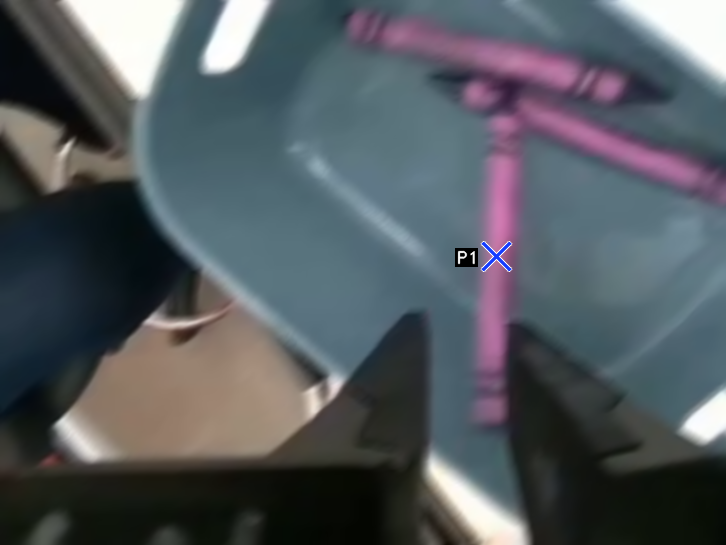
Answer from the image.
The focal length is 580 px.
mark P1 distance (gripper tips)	5 cm
